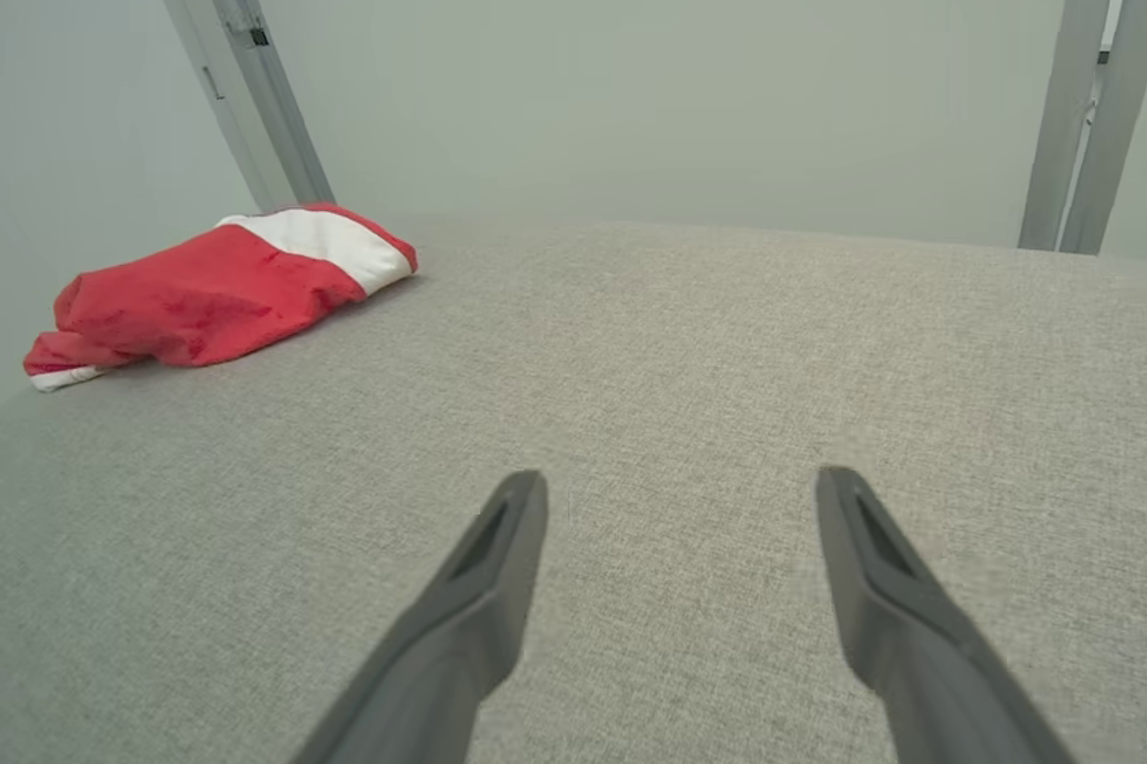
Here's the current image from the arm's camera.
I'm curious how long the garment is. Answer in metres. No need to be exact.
0.24

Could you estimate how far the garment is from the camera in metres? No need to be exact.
0.38

